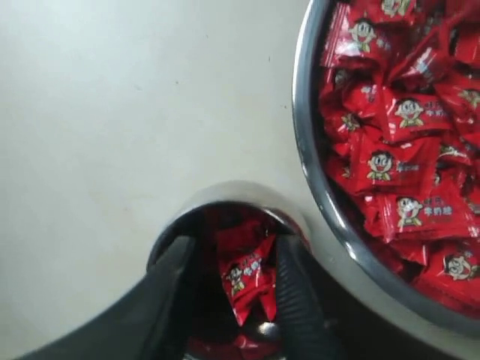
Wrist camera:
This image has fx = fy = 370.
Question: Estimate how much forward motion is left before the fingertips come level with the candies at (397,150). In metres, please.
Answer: 0.068 m

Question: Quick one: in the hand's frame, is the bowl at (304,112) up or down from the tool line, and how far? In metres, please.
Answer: up: 0.033 m

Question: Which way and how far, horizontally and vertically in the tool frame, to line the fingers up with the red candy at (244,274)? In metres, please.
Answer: right: 0.004 m, then down: 0.043 m

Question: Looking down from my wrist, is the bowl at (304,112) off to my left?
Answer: no

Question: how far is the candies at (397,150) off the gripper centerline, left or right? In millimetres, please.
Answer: right: 78 mm

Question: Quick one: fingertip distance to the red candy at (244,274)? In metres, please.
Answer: 0.068 m

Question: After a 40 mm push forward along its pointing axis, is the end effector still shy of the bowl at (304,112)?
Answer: yes

